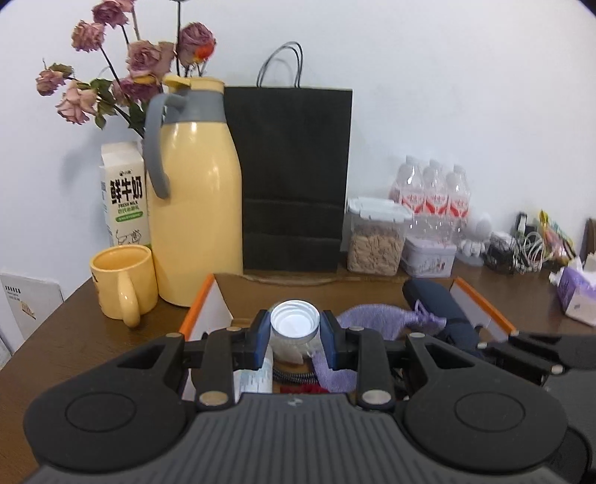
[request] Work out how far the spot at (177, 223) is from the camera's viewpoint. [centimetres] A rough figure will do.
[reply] 33 centimetres
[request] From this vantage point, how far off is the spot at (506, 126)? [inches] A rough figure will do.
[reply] 21 inches
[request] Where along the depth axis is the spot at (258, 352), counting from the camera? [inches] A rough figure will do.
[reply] 4 inches
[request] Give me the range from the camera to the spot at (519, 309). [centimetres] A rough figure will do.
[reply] 39 centimetres
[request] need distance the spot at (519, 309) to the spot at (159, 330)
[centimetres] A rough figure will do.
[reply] 60 centimetres
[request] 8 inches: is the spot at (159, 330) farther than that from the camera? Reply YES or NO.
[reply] YES
